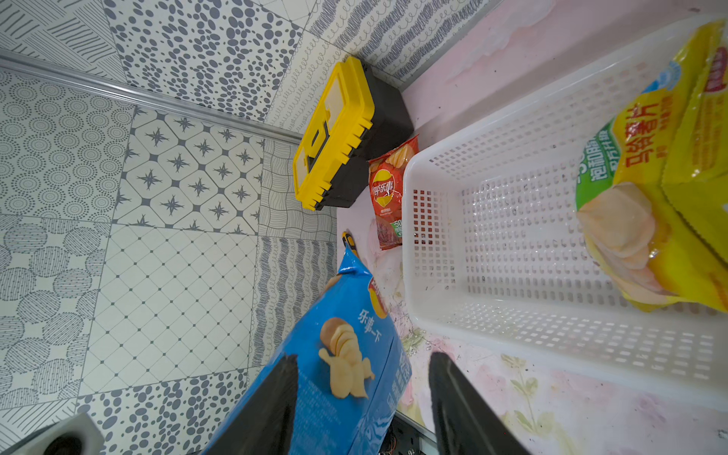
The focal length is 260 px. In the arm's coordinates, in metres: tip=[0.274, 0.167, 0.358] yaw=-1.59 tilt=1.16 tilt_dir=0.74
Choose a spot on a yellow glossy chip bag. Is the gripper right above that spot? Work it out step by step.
Yellow glossy chip bag: pixel (643, 243)
Spot straight below the gripper: (625, 325)
Offset right in the picture ≈ 0.053 m
Offset up in the picture ≈ 0.053 m
Picture right, in the arm's axes = (cos(yaw), sin(yaw)) = (cos(-1.59), sin(-1.59)) = (-0.019, -1.000)
Picture up, in the arm's axes = (-sin(yaw), cos(yaw)) = (1.000, -0.019)
Move = offset right × picture right + offset up × picture up = 0.053 × (-0.019, -1.000) + 0.053 × (1.000, -0.019) = (0.052, -0.054) m
Target = tip + move = (0.274, 0.167) + (0.052, -0.054) = (0.326, 0.113) m
Length of the move = √(0.052² + (-0.054)²) = 0.075 m
Lined up (within 0.02 m)? 0.075 ≥ 0.02, so no
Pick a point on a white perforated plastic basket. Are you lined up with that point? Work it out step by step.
White perforated plastic basket: pixel (509, 288)
Spot straight below the gripper: (625, 325)
Offset right in the picture ≈ -0.123 m
Offset up in the picture ≈ 0.038 m
Picture right, in the arm's axes = (cos(yaw), sin(yaw)) = (cos(-1.59), sin(-1.59)) = (-0.019, -1.000)
Picture up, in the arm's axes = (-sin(yaw), cos(yaw)) = (1.000, -0.019)
Move = offset right × picture right + offset up × picture up = -0.123 × (-0.019, -1.000) + 0.038 × (1.000, -0.019) = (0.040, 0.122) m
Target = tip + move = (0.274, 0.167) + (0.040, 0.122) = (0.314, 0.289) m
Length of the move = √(0.040² + 0.122²) = 0.128 m
Lined up (within 0.02 m)? 0.128 ≥ 0.02, so no
